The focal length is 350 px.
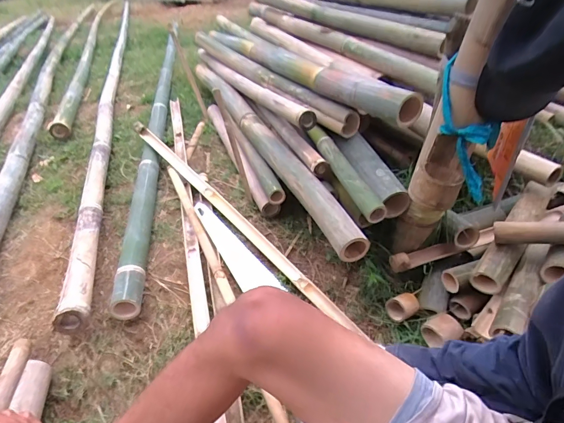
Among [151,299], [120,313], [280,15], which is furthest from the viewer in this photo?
[280,15]

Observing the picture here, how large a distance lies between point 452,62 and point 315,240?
55.5cm

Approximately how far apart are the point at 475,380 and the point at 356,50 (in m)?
1.211

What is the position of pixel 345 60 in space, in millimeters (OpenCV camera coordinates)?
(242, -578, 1339)

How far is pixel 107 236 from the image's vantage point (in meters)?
1.066

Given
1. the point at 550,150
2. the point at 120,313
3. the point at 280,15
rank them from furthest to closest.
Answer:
the point at 280,15
the point at 550,150
the point at 120,313

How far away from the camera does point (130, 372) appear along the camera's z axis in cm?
76.6

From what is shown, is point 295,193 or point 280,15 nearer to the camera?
point 295,193

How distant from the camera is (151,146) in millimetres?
1313

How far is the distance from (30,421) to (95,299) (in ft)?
1.102

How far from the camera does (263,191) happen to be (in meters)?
1.040

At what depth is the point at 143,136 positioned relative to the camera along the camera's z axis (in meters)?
1.371

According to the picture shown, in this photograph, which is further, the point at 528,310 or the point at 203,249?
the point at 203,249

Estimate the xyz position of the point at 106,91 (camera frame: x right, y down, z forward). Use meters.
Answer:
(-0.975, -0.668, 1.945)

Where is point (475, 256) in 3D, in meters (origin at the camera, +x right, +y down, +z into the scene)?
(0.514, 0.121, 0.931)

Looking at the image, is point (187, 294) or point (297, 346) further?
point (187, 294)

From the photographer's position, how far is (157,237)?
3.403ft

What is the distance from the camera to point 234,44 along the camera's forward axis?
1.717 meters

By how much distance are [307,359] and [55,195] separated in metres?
1.209

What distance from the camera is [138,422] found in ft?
1.616

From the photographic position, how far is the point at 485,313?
75.3 centimetres

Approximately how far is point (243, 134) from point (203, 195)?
266 millimetres

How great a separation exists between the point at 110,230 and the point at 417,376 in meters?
0.967
